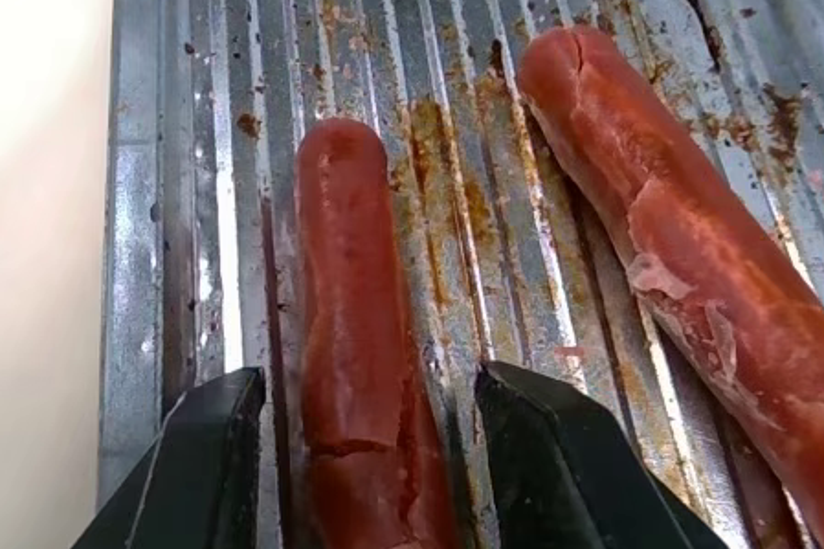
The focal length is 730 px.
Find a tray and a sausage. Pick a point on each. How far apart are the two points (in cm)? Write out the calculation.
Tray: at (775, 11), depth ≈ 13.4 cm
Sausage: at (709, 274), depth ≈ 9.7 cm
Difference in the image plane ≈ 6.1 cm
Depth difference = 13.4 - 9.7 = 3.7 cm
Straight-line distance = √(difference in the image plane² + depth difference²) = √(6.1² + 3.7²) = 7.1 cm
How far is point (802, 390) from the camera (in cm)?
8.9
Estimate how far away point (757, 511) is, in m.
0.10
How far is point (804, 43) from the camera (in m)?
0.13
